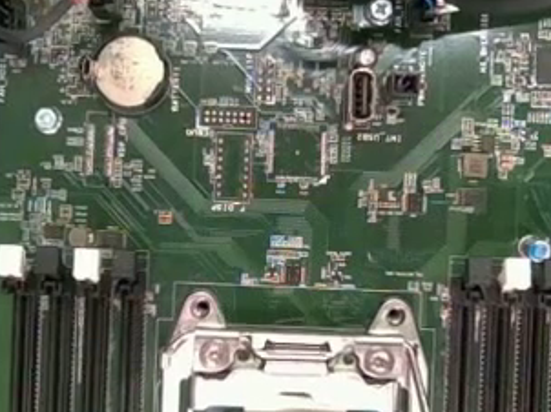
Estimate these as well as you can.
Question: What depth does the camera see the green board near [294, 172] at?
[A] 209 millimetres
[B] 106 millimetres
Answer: A

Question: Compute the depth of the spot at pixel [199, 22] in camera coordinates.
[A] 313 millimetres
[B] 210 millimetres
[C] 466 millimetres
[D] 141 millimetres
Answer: B

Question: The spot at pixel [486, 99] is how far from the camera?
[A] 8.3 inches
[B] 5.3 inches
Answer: A

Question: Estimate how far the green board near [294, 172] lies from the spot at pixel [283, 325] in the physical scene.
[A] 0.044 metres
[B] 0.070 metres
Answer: A

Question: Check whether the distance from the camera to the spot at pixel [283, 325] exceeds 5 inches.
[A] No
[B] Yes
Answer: B

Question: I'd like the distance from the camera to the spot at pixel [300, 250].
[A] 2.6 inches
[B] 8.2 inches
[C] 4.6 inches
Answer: B

